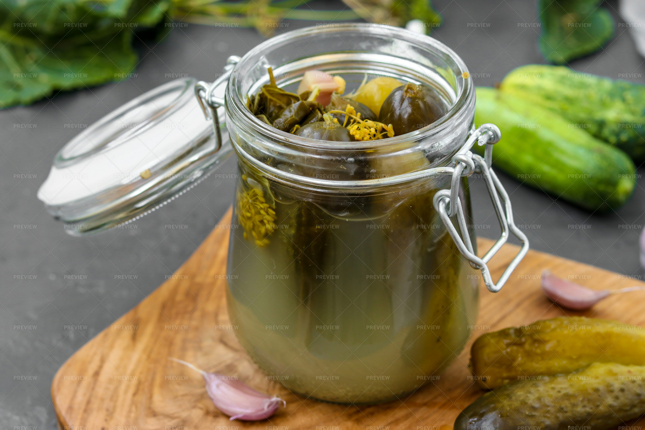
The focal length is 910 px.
### Which is further into the scene, the fresh green cucumber at 555,153 or the glass jar at 321,213? Reply in plain English.
The fresh green cucumber.

### Now find how far the glass lid with rubber seal at 135,159 is from the fresh green cucumber at 555,153. Give it in cm. Reply in plain English.
About 25.0 centimeters, straight-line.

### How far is the metal clasp at 497,197 from where the picture was taken, in cm? Reply in plain English.
That's 34.2 centimeters.

### Report the depth value at the pink garlic clove at 237,397. Give it in cm. Reply in plain English.
Approximately 36.2 centimeters.

### Please tell me the depth of the pink diced ingredient in jar at 322,85 as seen from the camera. Give it in cm. Reply in plain English.
Approximately 35.0 centimeters.

### How far back from the lens is the glass lid with rubber seal at 135,159, in cm? Reply in plain English.
Looks like 37.1 centimeters.

